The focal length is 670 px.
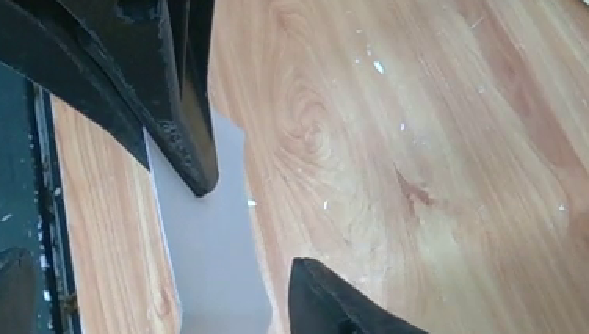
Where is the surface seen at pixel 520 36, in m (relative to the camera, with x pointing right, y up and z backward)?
(0.107, 0.062, -0.347)

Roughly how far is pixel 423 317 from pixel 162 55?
218 mm

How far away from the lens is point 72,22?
0.121 meters

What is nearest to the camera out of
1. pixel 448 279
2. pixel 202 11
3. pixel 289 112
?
pixel 202 11

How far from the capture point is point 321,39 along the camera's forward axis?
0.389 metres

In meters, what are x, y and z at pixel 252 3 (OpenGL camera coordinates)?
(-0.027, 0.100, -0.418)

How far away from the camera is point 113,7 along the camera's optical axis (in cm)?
11.7

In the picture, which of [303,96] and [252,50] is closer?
[303,96]

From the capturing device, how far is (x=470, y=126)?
1.113ft

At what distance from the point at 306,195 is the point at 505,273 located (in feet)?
0.338

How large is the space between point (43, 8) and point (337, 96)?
26.6 centimetres

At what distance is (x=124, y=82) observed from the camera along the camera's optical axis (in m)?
0.138

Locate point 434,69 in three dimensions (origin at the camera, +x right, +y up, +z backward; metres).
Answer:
(0.069, 0.049, -0.357)

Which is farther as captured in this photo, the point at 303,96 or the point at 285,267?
the point at 303,96

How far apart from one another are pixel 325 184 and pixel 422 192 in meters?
0.049

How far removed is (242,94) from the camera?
15.59 inches

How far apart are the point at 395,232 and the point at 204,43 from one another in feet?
0.591

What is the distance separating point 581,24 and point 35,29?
0.939ft

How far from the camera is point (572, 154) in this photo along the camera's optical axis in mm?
318

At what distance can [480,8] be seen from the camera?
0.360m

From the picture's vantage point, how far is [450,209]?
0.328 meters

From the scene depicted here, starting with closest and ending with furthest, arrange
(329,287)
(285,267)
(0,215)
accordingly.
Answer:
(329,287) → (285,267) → (0,215)
